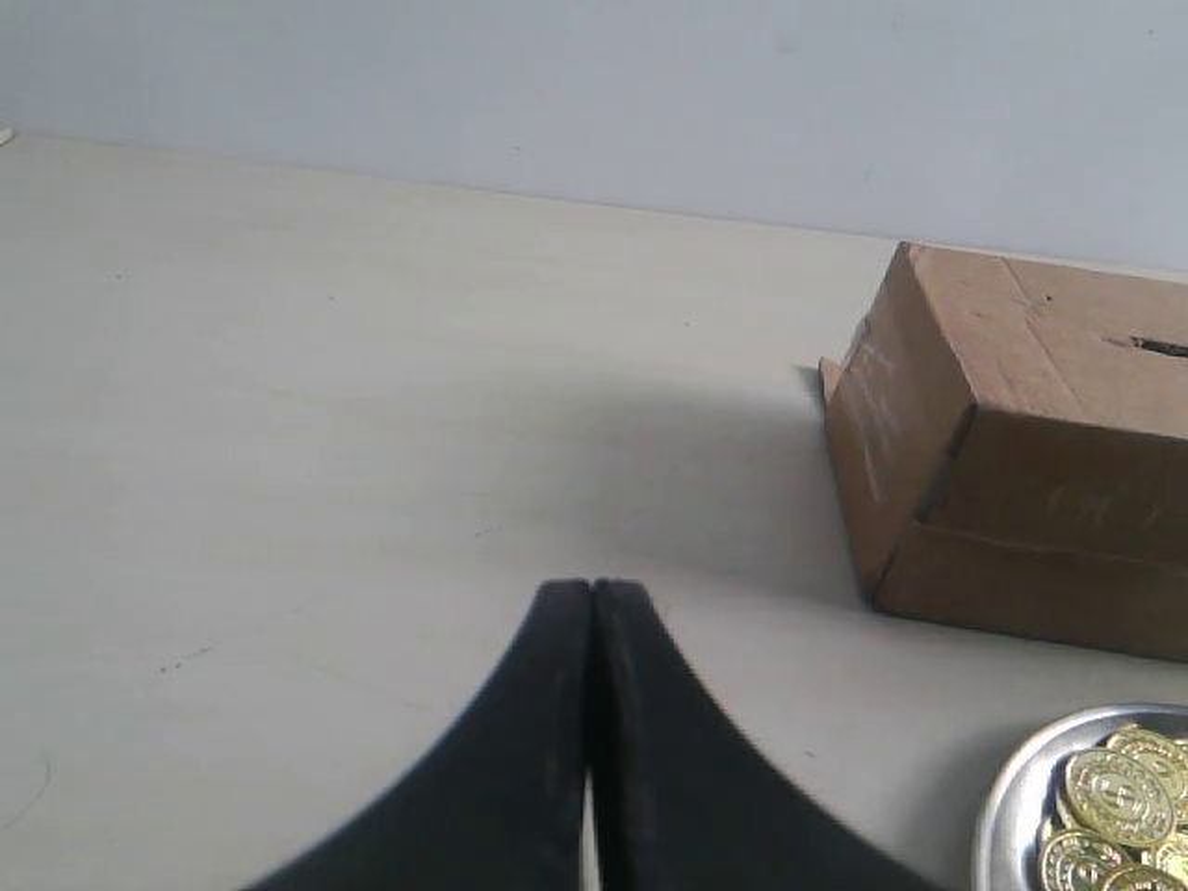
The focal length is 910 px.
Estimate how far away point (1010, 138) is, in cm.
64.5
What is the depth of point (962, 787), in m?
0.309
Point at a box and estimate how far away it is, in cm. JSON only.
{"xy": [1025, 463], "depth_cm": 31.9}
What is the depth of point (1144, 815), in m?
0.294
